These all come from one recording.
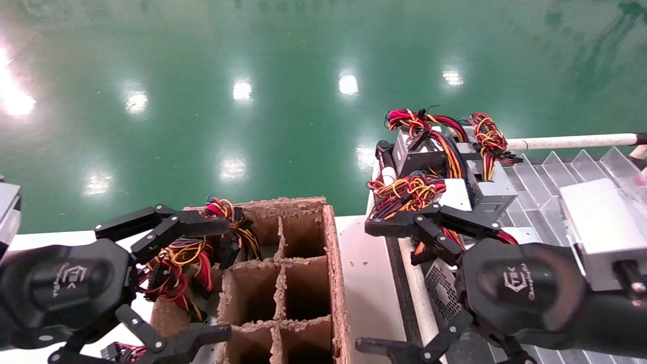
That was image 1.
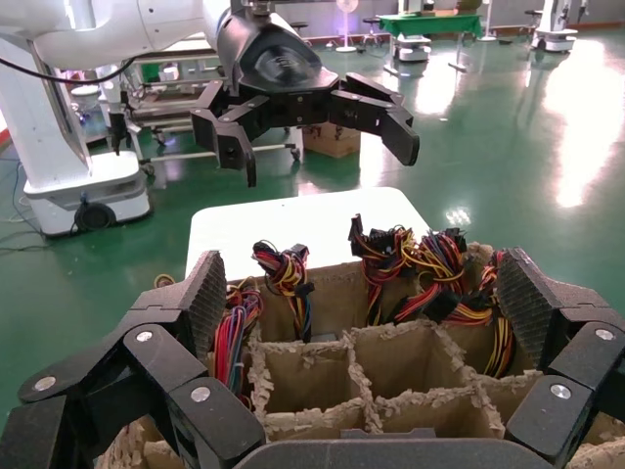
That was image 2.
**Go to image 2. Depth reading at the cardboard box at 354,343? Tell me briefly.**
Somewhere near 0.42 m.

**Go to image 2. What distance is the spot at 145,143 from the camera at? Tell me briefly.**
The depth is 3.72 m.

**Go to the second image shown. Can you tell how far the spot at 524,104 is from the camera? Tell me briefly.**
It's roughly 4.23 m from the lens.

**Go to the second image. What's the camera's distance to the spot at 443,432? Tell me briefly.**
Close to 0.37 m.

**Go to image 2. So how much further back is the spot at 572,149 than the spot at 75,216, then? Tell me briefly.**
I'd say 0.86 m.

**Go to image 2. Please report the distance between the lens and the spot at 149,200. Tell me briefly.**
Around 2.64 m.

